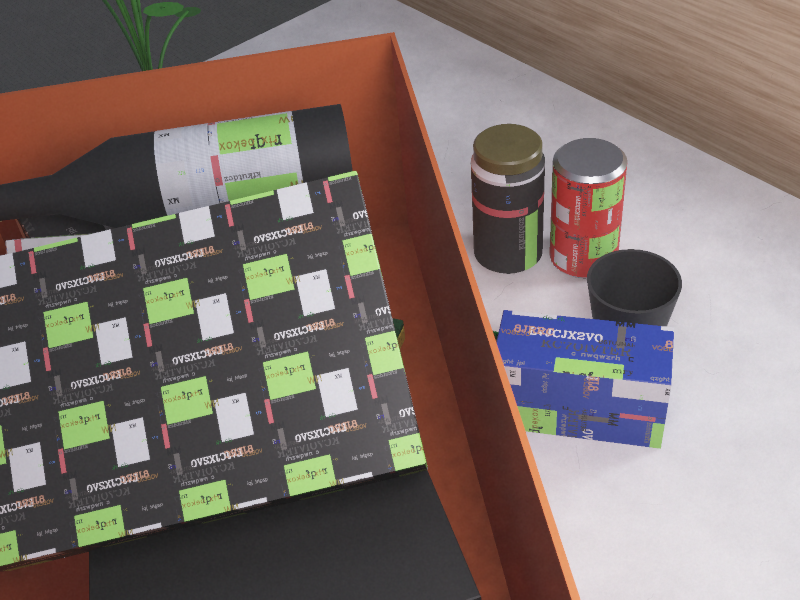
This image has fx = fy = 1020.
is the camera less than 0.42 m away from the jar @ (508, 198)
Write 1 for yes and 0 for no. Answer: 0
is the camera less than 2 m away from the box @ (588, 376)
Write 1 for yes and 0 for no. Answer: 1
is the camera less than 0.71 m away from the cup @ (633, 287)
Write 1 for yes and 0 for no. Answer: 0
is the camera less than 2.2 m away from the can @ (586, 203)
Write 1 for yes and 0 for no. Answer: 1
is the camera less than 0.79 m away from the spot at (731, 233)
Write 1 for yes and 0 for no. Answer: 0
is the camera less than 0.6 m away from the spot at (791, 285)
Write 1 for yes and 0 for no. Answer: 0
